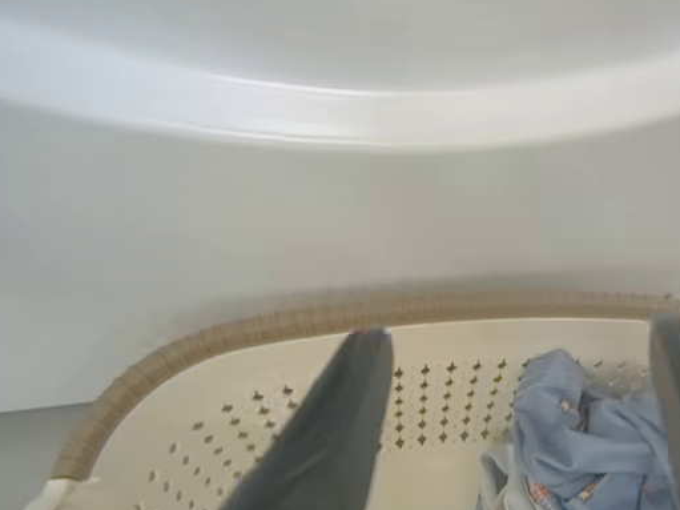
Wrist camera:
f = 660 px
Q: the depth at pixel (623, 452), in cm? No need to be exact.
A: The depth is 26cm.
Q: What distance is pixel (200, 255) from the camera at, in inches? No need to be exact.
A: I'd say 10in.
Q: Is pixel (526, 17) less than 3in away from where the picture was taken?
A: No
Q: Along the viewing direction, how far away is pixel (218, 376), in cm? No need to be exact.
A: Approximately 28cm.
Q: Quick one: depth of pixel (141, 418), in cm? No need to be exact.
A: Around 27cm.
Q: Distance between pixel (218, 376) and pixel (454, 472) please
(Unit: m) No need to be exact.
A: Just about 0.15m.
